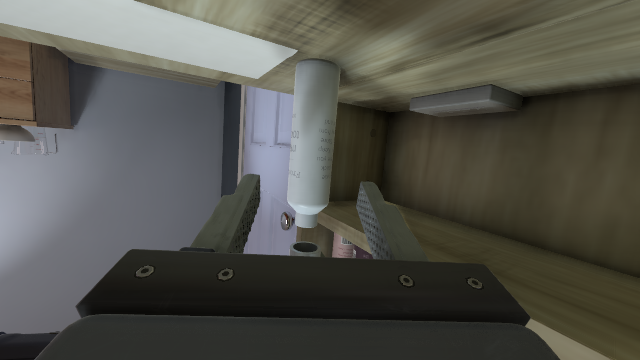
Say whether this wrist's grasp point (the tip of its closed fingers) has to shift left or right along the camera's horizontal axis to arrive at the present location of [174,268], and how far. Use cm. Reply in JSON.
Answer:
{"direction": "left", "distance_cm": 3.3}

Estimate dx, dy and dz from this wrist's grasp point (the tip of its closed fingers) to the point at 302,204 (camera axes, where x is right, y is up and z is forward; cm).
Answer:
(-0.7, -1.2, 2.7)

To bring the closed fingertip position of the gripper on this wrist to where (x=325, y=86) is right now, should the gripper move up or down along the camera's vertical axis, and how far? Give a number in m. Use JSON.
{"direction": "up", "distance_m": 0.076}

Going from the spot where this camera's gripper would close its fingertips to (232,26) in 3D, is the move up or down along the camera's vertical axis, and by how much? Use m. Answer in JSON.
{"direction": "up", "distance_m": 0.095}

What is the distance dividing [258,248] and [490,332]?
1115mm

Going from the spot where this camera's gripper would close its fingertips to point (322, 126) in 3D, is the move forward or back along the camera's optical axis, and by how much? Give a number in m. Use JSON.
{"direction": "forward", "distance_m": 0.020}

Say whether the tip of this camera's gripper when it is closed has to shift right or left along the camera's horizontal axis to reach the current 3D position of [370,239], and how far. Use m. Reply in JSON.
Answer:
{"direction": "right", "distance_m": 0.033}

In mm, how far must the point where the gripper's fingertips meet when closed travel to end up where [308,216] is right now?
42

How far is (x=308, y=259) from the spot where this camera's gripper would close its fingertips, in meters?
0.09

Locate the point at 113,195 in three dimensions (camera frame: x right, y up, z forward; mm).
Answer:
(-1326, -100, 1582)

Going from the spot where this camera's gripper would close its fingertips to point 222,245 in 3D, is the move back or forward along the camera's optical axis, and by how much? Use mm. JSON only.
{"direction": "back", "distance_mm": 68}

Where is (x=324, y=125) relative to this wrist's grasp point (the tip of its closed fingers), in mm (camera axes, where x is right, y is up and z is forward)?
(10, 48, 21)

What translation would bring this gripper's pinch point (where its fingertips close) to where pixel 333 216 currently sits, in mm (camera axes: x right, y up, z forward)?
(21, -33, 107)

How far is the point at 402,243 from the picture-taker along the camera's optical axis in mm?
105

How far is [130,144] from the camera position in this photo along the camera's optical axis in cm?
158.7

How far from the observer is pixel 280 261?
0.07m

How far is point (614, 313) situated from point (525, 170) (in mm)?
136

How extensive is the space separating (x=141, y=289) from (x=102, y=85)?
1.99 metres

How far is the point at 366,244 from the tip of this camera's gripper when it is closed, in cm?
9.0

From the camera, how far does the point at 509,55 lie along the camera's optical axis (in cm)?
14.8
